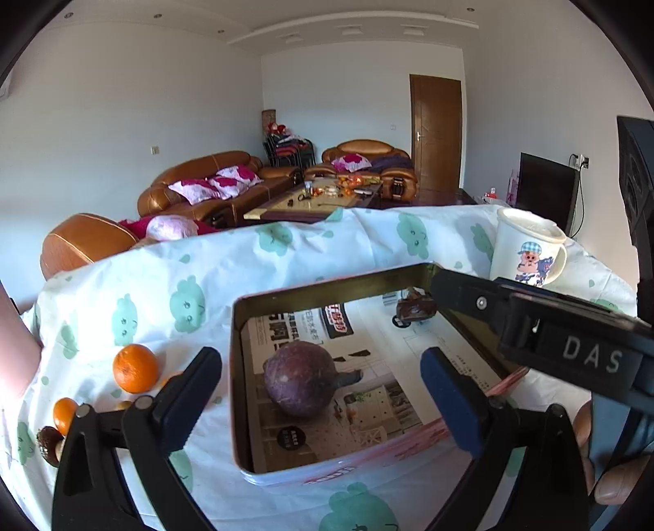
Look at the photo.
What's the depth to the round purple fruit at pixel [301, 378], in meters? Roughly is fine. 0.14 m
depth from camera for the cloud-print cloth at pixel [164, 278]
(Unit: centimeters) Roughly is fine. 25 cm
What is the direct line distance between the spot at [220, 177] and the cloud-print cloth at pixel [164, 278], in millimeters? 2689 mm
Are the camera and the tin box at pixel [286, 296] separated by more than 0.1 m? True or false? true
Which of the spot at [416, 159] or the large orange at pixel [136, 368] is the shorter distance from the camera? the large orange at pixel [136, 368]
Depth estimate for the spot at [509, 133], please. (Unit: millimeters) 1982 mm
